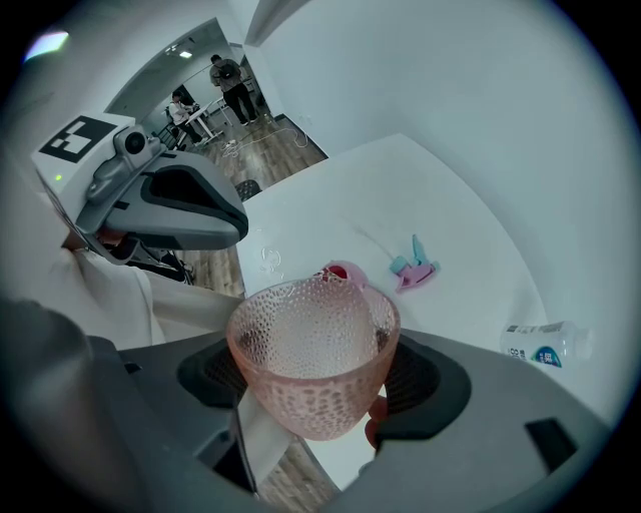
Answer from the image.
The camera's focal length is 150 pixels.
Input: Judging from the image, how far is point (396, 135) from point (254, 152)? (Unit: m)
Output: 2.248 m
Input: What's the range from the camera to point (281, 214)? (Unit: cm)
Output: 36.1 cm
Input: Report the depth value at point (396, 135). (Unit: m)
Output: 0.396 m
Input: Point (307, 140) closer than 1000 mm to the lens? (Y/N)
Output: N
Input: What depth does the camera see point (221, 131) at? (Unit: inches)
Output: 103.9 in
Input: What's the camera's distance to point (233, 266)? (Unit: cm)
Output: 126.5 cm
